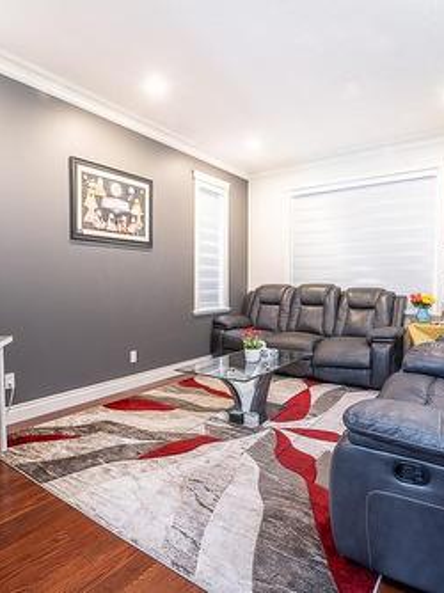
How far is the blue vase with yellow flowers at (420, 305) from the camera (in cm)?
395.5
